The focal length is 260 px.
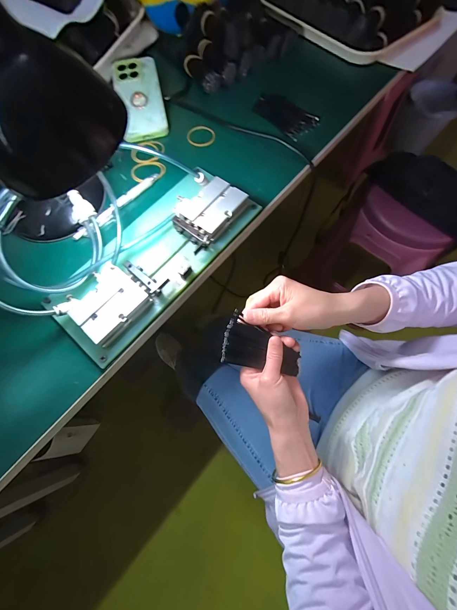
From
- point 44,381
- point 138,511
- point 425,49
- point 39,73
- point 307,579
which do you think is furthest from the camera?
point 138,511

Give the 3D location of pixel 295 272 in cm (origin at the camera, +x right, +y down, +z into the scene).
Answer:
(26.3, -12.9, 100.6)

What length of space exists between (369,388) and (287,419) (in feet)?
0.542

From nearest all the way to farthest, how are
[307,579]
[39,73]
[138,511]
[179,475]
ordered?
1. [39,73]
2. [307,579]
3. [138,511]
4. [179,475]

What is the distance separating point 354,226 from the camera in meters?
0.756

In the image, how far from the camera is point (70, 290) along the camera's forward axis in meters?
0.300

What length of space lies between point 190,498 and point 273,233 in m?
0.947

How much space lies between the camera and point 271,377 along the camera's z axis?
288mm

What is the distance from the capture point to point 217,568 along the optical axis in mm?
730

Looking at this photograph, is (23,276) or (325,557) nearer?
(325,557)

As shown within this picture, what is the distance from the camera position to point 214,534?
0.781 metres

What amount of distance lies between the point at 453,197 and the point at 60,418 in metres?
0.853

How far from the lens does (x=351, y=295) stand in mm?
294

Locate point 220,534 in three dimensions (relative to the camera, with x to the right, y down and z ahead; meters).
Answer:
(-0.025, 0.704, 0.784)

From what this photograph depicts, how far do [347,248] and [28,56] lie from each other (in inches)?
33.55

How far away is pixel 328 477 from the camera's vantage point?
0.280 meters

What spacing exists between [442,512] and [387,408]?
0.424 feet

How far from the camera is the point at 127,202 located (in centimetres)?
36.7

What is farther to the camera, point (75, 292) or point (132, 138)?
point (132, 138)

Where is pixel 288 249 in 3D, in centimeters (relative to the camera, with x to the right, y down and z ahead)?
(23.0, -21.3, 98.6)

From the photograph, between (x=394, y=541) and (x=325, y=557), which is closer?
(x=394, y=541)

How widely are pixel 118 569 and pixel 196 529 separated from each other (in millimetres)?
219

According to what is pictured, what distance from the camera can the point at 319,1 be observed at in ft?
1.455
